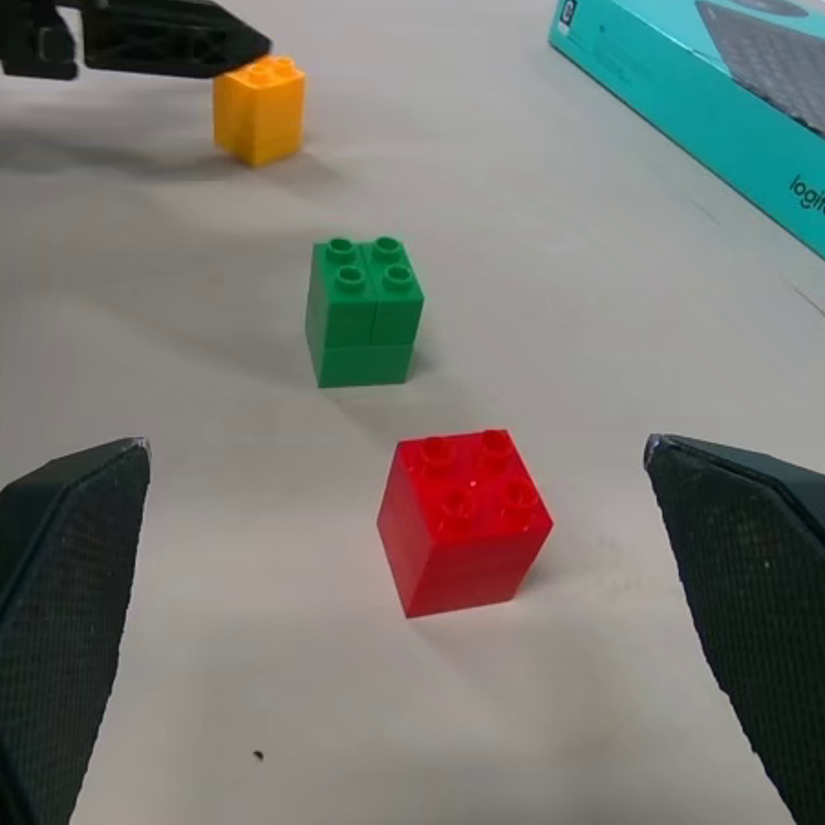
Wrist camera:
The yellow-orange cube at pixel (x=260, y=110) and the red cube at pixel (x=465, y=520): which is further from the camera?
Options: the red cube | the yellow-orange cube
the yellow-orange cube
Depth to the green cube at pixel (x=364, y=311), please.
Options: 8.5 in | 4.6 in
8.5 in
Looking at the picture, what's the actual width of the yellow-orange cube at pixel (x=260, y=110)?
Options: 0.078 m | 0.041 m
0.041 m
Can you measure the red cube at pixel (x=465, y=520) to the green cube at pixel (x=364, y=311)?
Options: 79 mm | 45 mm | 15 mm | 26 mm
79 mm
